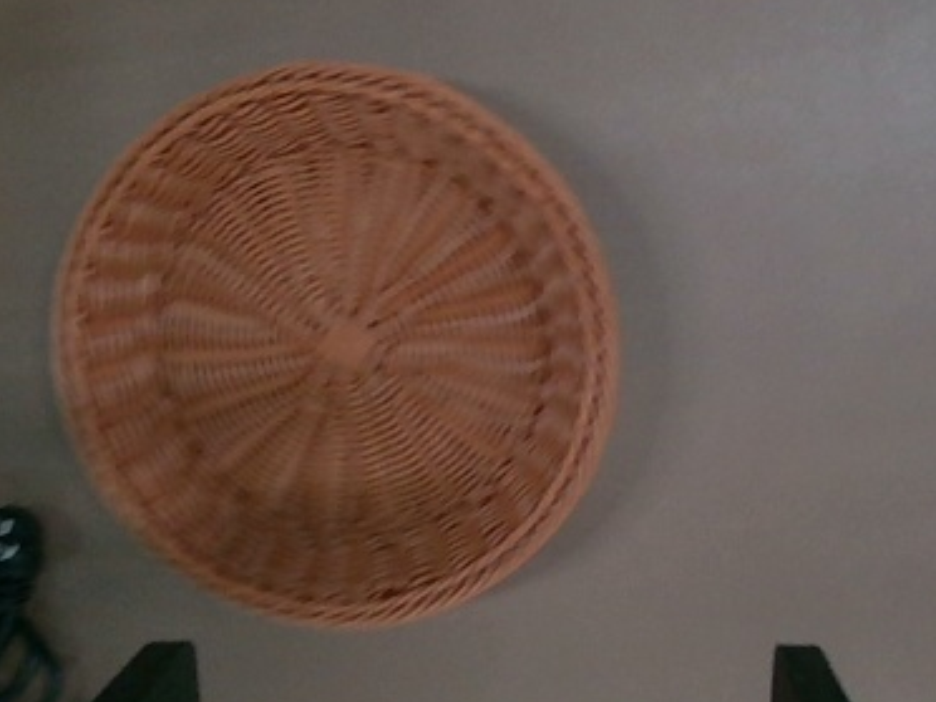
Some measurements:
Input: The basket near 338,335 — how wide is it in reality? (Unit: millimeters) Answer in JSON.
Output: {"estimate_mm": 288}
